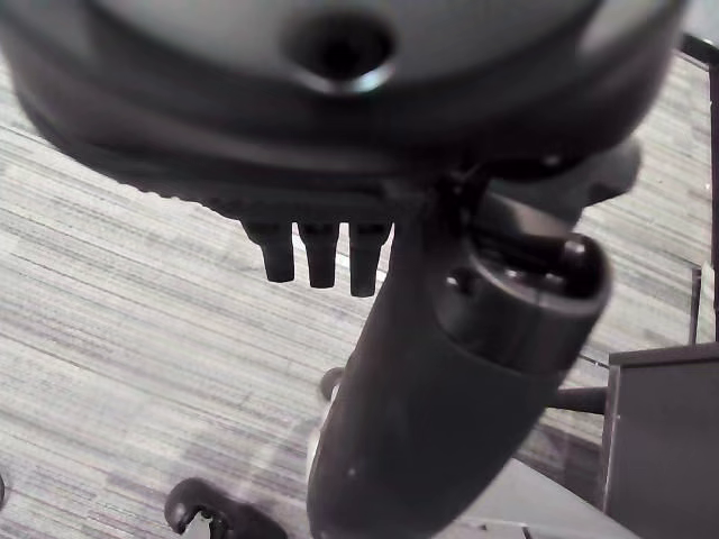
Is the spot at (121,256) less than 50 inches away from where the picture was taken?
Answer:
yes
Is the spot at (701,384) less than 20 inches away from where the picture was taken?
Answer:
yes
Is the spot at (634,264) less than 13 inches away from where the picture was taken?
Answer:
no
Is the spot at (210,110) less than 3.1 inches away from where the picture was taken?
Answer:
yes
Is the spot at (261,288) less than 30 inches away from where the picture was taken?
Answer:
yes
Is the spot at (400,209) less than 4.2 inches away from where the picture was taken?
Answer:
yes
